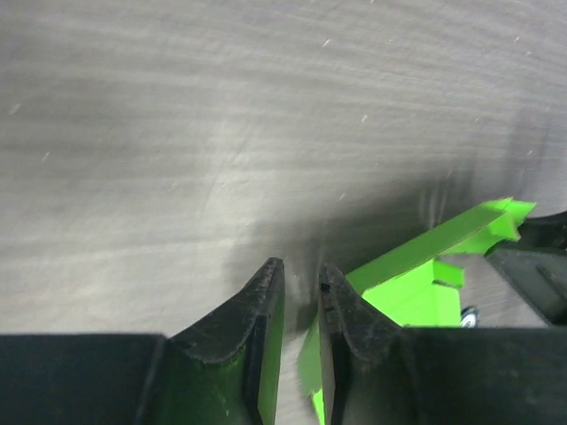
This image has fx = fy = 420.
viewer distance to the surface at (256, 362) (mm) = 68
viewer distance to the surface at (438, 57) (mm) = 285
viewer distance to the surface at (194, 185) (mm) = 225
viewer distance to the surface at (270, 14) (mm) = 219
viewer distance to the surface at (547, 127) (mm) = 378
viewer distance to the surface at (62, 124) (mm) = 187
